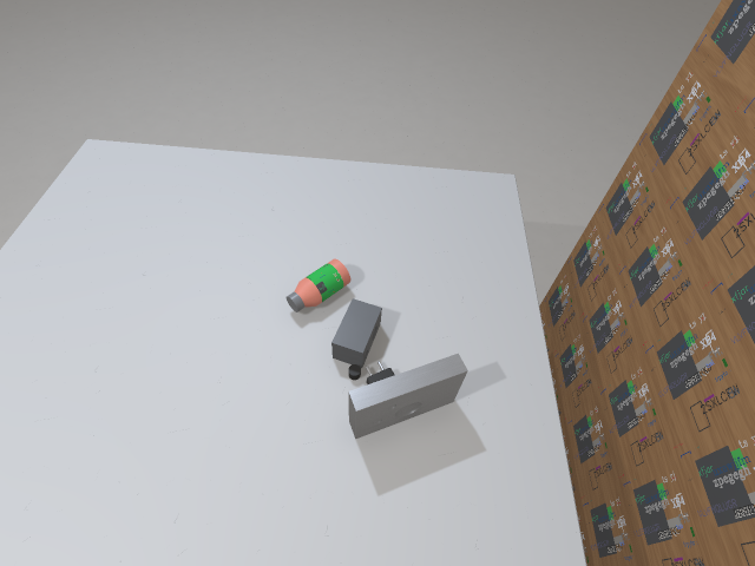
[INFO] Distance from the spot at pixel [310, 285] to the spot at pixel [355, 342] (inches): 4.8
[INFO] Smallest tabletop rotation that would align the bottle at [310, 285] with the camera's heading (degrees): 43
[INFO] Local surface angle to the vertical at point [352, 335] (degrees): 90
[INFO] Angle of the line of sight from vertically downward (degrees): 37
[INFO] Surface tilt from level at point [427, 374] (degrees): 0
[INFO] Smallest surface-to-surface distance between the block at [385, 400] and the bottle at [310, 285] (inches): 7.2
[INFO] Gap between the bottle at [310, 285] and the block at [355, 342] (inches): 1.6
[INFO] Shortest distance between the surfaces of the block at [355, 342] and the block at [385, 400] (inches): 2.7
